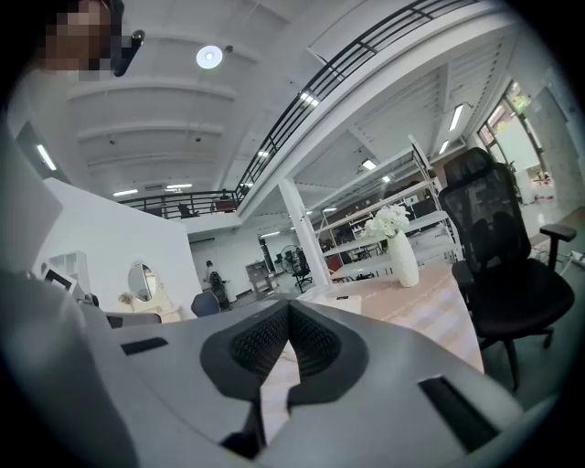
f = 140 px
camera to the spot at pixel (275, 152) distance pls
Somewhere near 2.83m.

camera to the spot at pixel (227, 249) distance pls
Somewhere near 4.69m.

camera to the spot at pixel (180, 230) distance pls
Somewhere near 2.06m.

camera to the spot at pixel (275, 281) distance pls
Somewhere near 5.40m.

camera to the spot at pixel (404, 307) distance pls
Somewhere near 0.27m.

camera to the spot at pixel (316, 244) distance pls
Somewhere near 2.41m.

